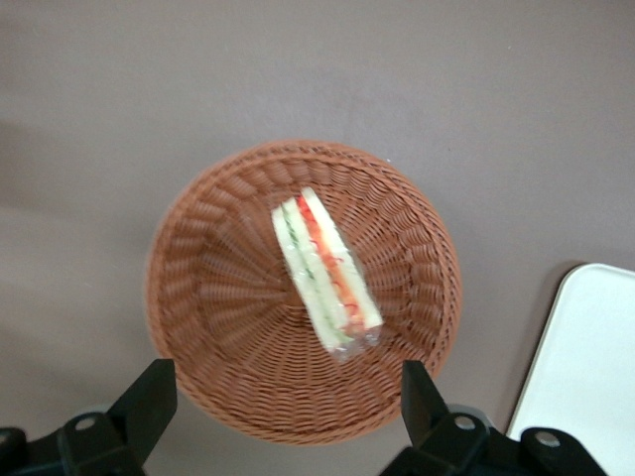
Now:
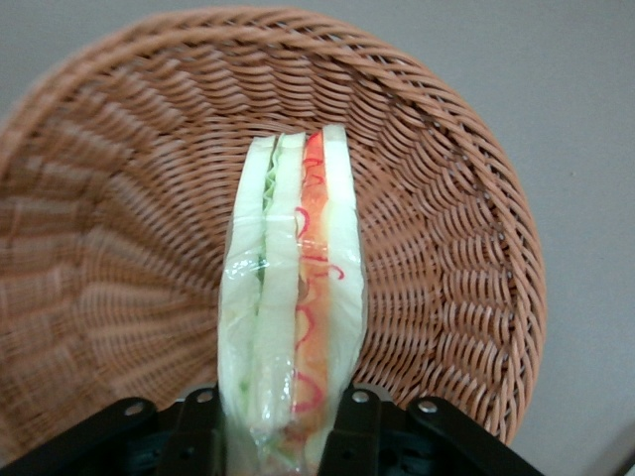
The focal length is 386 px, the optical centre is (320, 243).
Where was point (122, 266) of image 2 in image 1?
[224, 300]
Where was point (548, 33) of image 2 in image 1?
[402, 77]
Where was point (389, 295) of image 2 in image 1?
[372, 258]
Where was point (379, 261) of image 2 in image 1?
[359, 243]
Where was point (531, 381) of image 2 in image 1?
[456, 274]
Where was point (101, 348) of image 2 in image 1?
[231, 348]
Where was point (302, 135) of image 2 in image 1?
[293, 199]
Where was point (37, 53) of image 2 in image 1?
[134, 207]
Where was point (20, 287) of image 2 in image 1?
[181, 330]
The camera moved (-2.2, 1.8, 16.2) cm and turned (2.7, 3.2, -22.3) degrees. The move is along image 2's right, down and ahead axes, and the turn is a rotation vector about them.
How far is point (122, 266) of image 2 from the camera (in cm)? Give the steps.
Match in image 1: (224, 300)
Lens distortion: small
Corrected for the turn = (224, 300) rotated by (-2.7, -3.2, 22.3) degrees = (182, 273)
Disparity in x = 182 − 122 = 60 px
Pixels from centre = 182 − 320 = -138 px
Depth = (focal length × move right − pixels from centre × move ahead) / disparity = (386 × (-2.2) − (-138) × 16.2) / 60 = (-849.2 − (-2235.6)) / 60 = 1386.4 / 60 = 23.1 cm
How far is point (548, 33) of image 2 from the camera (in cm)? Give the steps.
Match in image 1: (402, 77)
Lens distortion: small
Corrected for the turn = (402, 77) rotated by (-2.7, -3.2, 22.3) degrees = (431, 138)
Disparity in x = 431 − 548 = -117 px
Pixels from centre = 431 − 320 = 111 px
Depth = (focal length × move right − pixels from centre × move ahead) / disparity = (386 × (-2.2) − 111 × 16.2) / (-117) = (-849.2 − 1798.2) / (-117) = -2647.4 / (-117) = 22.6 cm
